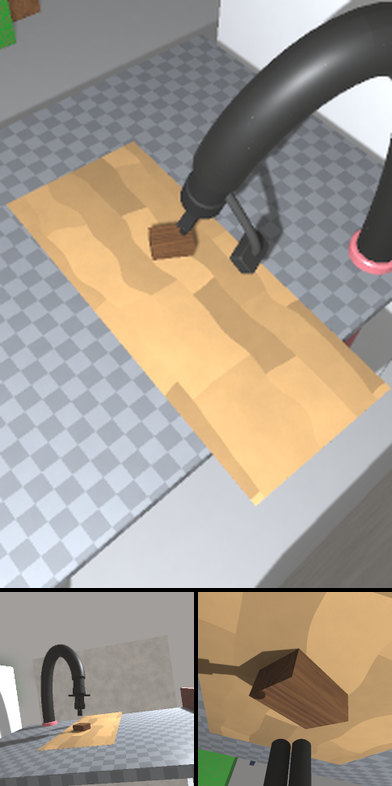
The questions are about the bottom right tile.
**Question:** how much to nudge the hand left or right for the block
**Answer:** right by 4mm

**Question:** Tell me the along-axis distance from the gripper's tips to the block.
1) 19mm 2) 11mm 3) 6mm 4) 34mm
**Answer:** 4

